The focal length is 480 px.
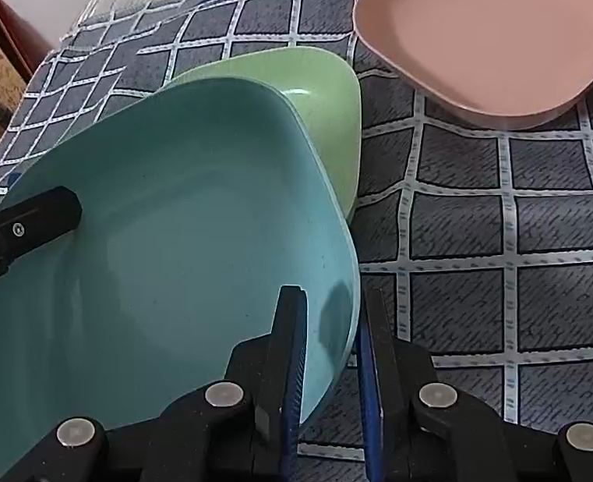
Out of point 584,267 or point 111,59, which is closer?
point 584,267

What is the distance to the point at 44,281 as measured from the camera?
0.181 m

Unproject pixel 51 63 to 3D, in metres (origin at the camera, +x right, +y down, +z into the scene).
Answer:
(-0.237, -0.160, 0.392)

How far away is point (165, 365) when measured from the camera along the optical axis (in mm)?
164

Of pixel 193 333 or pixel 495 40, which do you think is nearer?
pixel 193 333

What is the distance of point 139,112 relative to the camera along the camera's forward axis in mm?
186

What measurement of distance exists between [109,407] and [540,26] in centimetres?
27.9

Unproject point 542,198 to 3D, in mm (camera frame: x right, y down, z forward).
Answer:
(100, -15, 177)

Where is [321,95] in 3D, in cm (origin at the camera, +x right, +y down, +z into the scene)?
(1.3, -7.5, 24.0)

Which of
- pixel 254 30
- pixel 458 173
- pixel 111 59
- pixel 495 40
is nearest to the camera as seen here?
pixel 458 173

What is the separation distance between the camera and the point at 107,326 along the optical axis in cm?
17.6

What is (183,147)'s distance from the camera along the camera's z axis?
0.187 meters

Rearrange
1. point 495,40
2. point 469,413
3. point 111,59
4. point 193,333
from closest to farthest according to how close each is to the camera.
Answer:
point 469,413, point 193,333, point 495,40, point 111,59

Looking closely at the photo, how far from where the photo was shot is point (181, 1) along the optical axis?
36.3 cm

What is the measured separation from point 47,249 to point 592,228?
0.225 metres

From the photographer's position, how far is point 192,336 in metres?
0.165

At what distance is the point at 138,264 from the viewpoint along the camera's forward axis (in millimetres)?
184

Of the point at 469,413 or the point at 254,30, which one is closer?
the point at 469,413

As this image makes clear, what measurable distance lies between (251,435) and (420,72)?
21.4 cm

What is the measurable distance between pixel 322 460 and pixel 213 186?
0.382ft

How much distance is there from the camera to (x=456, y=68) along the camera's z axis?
0.759 ft

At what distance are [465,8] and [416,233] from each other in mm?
153

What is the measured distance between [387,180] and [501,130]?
0.063 meters
